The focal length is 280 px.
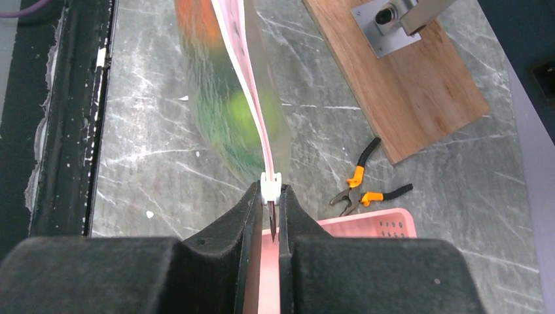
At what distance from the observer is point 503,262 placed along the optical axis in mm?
472

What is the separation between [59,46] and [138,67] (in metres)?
0.111

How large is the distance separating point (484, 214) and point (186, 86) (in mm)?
536

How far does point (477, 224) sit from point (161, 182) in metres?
0.515

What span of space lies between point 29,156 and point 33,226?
0.094 metres

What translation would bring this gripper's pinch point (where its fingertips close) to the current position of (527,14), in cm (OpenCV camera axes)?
(16.4, -11.0, 3.2)

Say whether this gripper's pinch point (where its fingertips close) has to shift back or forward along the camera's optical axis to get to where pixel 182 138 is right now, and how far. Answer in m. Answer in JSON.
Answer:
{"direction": "forward", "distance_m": 0.272}

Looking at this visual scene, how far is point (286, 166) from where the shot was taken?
1.437ft

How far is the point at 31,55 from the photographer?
0.401 m

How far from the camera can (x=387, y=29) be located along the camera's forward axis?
0.476m

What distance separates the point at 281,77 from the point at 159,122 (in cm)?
20.1

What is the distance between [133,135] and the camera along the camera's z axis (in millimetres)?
410

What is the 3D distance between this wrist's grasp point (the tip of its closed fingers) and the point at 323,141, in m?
0.319

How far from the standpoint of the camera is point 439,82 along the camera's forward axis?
0.499 m

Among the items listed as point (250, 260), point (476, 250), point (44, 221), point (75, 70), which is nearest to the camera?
point (250, 260)

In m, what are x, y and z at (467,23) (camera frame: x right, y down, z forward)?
(0.363, -0.260, 0.551)

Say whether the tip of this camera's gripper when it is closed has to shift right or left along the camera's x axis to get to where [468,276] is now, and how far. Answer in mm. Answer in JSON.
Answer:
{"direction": "right", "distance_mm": 27}

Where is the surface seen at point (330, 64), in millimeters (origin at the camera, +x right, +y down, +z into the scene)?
(82, -156, 484)

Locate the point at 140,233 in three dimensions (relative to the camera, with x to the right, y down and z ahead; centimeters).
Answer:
(-19.6, 10.7, 38.8)

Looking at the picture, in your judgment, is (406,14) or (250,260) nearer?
(250,260)

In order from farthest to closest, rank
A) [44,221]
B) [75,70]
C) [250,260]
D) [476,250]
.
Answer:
[476,250], [75,70], [44,221], [250,260]

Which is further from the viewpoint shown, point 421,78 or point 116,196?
point 421,78

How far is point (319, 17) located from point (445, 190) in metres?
0.363

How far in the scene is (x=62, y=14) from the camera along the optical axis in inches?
16.46

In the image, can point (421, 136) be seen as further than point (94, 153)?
Yes

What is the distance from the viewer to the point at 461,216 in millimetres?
474

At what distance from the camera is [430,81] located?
496 mm
